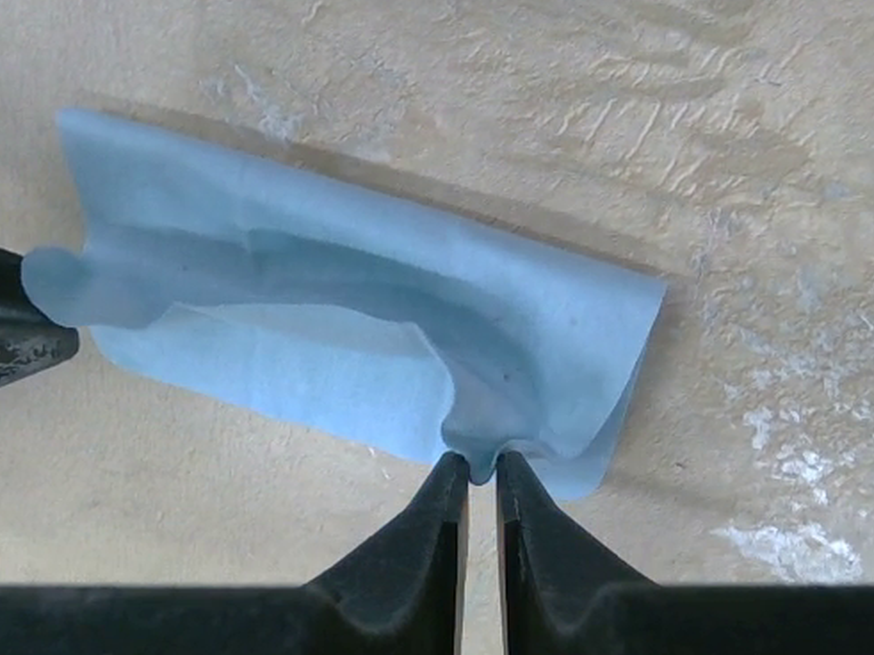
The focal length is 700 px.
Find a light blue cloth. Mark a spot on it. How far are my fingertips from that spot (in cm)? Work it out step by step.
Where the fingertips would meet: at (481, 466), depth ≈ 15.0 cm
Light blue cloth: at (413, 330), depth ≈ 15.8 cm
Ahead = object depth − fingertip depth = 15.8 − 15.0 = 0.8 cm
Right of the fingertips ≈ -1.5 cm
Down from the fingertips ≈ -3.0 cm
Distance = √(ahead² + right² + down²) = √(0.8² + (-1.5)² + (-3.0)²) = 3.4 cm
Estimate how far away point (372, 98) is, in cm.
14.8
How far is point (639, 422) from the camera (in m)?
0.16
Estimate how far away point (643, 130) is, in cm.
13.9
